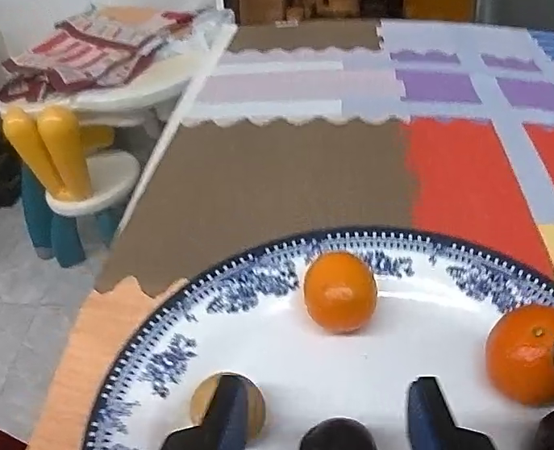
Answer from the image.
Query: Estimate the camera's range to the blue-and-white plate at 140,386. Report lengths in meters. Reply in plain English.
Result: From the lens, the blue-and-white plate at 140,386 is about 0.186 m away.
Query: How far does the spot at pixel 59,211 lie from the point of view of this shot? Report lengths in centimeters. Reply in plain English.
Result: From the viewpoint of this photo, the spot at pixel 59,211 is 118.0 cm away.
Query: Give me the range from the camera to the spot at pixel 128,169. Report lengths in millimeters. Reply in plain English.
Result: The depth of the spot at pixel 128,169 is 1236 mm.
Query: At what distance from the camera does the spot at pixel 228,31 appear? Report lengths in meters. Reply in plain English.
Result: The spot at pixel 228,31 has a depth from the camera of 0.554 m.
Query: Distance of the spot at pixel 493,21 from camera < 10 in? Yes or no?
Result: No.
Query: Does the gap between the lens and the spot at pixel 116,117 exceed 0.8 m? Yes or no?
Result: Yes.
